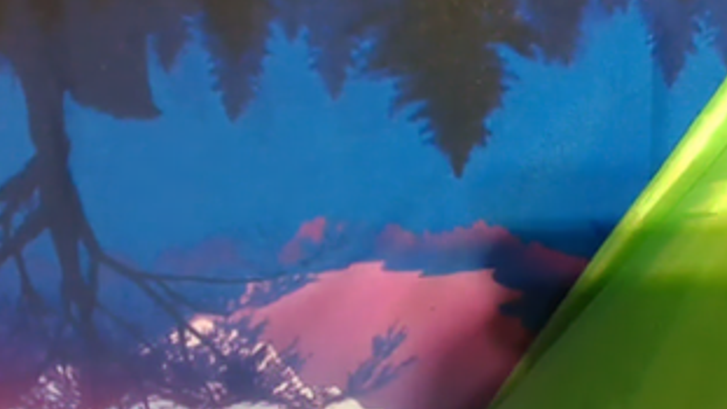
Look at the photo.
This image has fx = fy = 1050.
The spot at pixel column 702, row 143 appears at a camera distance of 40 centimetres.
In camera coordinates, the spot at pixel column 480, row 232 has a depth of 41 centimetres.
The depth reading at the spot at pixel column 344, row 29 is 41 centimetres.
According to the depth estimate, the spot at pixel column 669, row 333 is 40 centimetres from the camera.
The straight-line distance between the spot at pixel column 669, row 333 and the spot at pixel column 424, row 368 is 10 centimetres.
